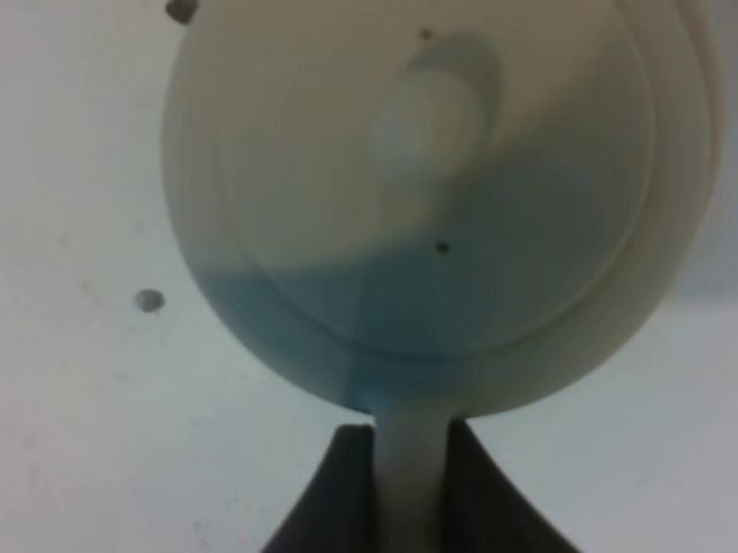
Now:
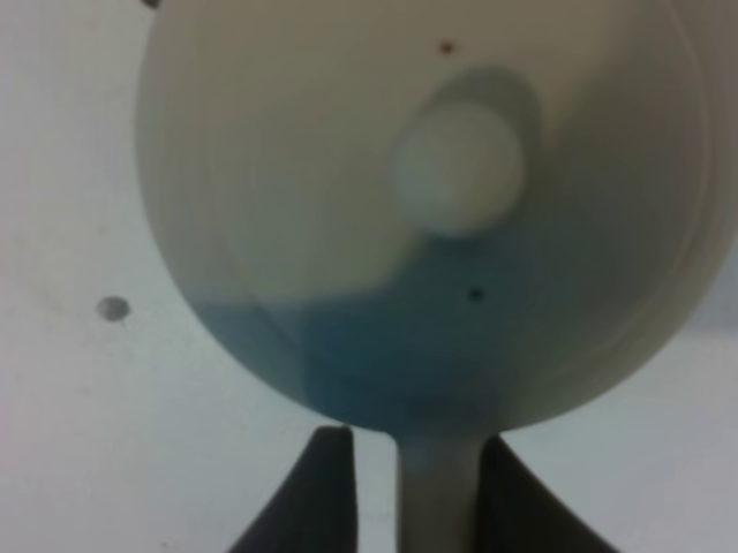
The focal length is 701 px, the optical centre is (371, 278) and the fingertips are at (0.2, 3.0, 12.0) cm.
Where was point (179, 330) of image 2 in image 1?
[209, 320]
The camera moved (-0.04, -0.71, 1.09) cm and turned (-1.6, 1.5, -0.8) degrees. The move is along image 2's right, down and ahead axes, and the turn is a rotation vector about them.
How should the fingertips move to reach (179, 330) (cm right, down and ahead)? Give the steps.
Same point in image 1: (209, 320)
Lens distortion: small
Without the rotation = (209, 320) rotated by (1.6, -1.5, 0.8) degrees = (189, 298)
Parallax in y = 298 - 330 = -32 px
Pixels from centre = 298 - 278 = 20 px
Depth = (focal length * move down - pixels from centre * move ahead) / parallax = (701 * (-0.71) - 20 * 1.09) / (-32) = (-497.71 - 21.8) / (-32) = -519.51 / (-32) = 16.2 cm
Right of the camera = (x - centre x) * depth / focal length = (179 - 371) * 16.2 / 701 = -4.4 cm
Down from the camera = (y - centre y) * depth / focal length = (330 - 278) * 16.2 / 701 = 1.2 cm
From the fingertips = (right, down, depth) - fingertips = (-4.4, 1.2, 16.2) - (0.2, 3.0, 12.0) = (-4.6, -1.8, 4.2) cm
Would the fingertips close on that exact spot? no
